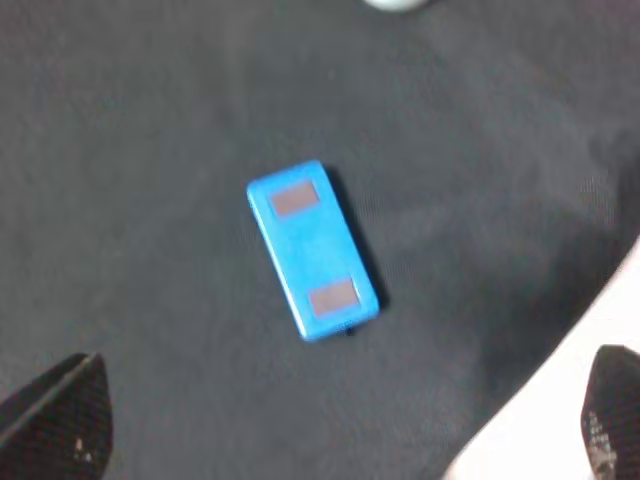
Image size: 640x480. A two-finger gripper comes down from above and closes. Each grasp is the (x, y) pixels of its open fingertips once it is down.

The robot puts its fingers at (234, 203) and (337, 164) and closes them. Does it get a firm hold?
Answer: No

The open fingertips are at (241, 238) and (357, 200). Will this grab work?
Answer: Yes

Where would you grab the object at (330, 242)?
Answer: [[260, 271], [364, 230]]

